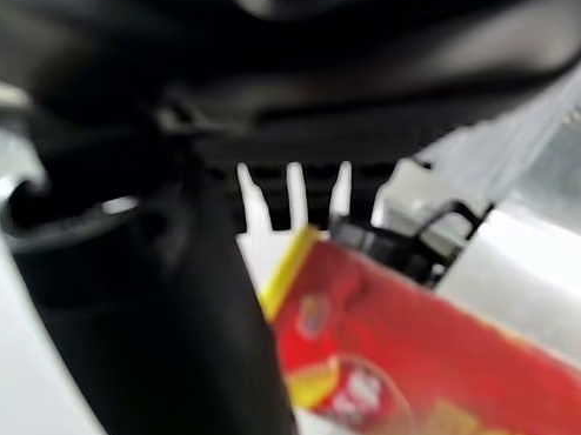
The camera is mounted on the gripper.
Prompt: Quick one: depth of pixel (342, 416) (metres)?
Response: 0.123 m

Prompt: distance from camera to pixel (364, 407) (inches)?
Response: 4.7 in

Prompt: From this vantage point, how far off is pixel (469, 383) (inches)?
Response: 4.4 in

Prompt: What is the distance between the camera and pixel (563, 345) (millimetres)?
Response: 266 mm

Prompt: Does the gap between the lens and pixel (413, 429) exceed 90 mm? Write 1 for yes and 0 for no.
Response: 1

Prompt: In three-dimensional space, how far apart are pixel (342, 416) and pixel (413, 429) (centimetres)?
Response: 2.4 cm

